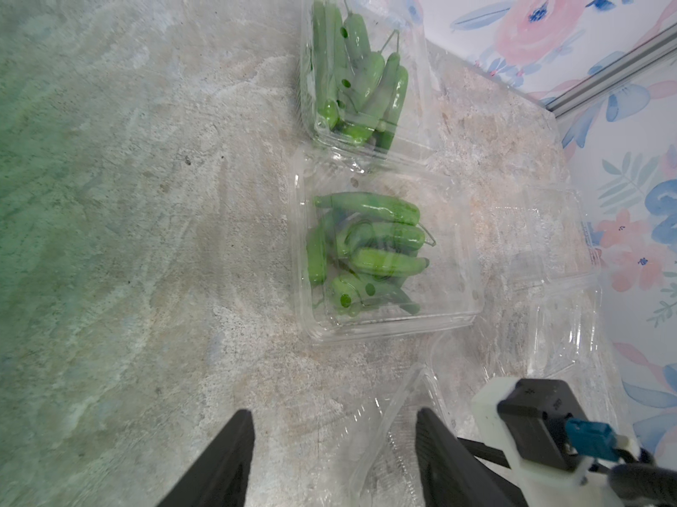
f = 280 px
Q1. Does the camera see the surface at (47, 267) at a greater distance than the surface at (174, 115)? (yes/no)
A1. No

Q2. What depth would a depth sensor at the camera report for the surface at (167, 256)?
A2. 0.196m

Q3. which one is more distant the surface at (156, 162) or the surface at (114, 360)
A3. The surface at (156, 162)

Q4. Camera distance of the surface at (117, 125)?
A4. 0.198m

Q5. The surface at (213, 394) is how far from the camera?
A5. 0.191m

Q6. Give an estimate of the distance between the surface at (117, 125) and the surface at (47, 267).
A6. 0.099m

